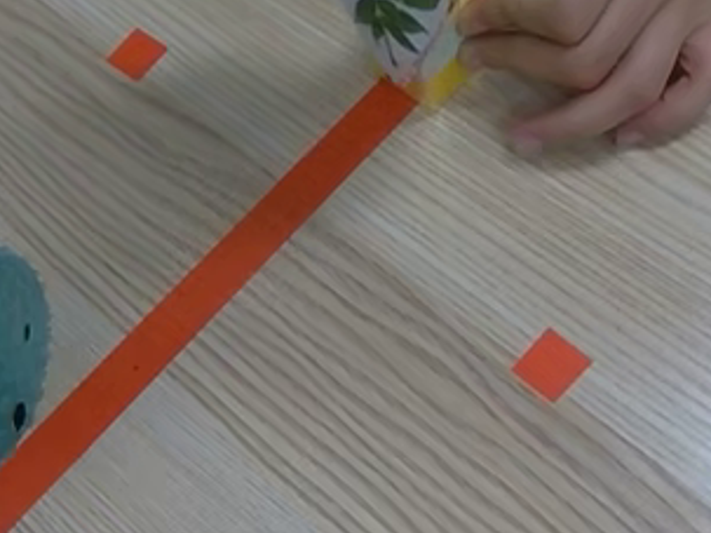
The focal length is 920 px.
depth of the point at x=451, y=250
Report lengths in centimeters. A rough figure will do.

34

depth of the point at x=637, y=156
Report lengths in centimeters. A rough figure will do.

34

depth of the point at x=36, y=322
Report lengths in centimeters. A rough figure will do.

12

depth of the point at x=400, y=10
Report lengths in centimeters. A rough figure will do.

31

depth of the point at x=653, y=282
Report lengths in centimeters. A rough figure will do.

31

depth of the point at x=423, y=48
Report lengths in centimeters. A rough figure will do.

33

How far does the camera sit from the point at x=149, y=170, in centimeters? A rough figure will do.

38

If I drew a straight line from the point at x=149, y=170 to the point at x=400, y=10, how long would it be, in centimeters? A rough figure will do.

13

